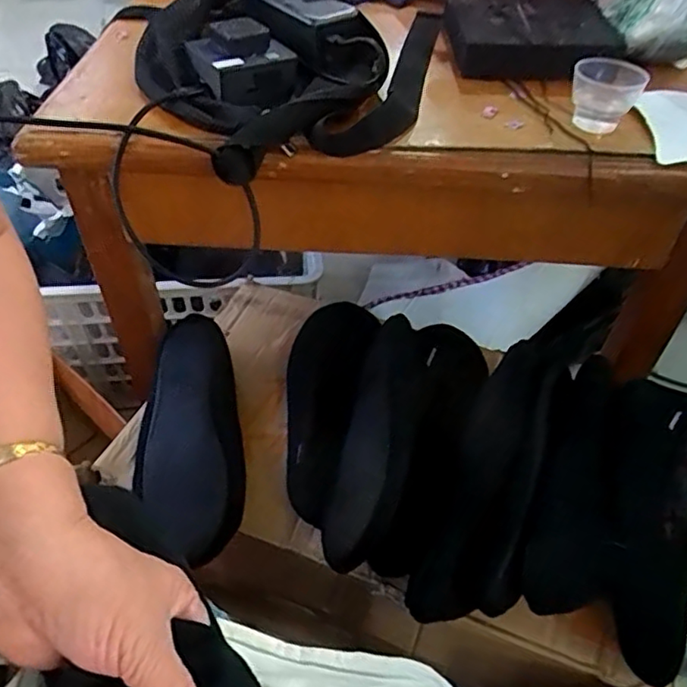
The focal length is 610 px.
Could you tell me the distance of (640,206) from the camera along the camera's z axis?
1.605ft

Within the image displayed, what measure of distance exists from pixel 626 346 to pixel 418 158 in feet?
1.033

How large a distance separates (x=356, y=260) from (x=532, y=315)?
0.399 m

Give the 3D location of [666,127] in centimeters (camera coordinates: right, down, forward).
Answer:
(29.5, -19.7, 55.2)

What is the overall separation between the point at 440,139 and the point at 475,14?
8.51 inches

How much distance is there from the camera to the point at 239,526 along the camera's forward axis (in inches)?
22.66

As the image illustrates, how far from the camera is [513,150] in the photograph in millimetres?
487

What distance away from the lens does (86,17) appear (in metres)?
2.358

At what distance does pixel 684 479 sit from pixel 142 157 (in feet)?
1.837

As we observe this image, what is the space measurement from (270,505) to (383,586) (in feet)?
0.432

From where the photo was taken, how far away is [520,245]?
55.3 centimetres

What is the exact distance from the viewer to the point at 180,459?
2.004ft

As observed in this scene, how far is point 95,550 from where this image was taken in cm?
27.6

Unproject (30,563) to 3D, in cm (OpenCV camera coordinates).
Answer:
(-13.5, 9.5, 26.1)

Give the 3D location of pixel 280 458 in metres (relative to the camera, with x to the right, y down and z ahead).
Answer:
(-0.064, 0.117, 0.616)

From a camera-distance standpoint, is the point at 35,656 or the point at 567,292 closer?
the point at 35,656

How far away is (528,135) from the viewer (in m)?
0.500

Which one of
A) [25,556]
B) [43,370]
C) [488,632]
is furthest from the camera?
[488,632]

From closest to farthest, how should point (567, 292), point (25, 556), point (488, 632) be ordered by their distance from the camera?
point (25, 556)
point (488, 632)
point (567, 292)

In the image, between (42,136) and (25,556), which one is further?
(42,136)

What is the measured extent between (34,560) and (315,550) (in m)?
0.346

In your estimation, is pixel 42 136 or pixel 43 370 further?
pixel 42 136

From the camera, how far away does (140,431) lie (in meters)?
0.633
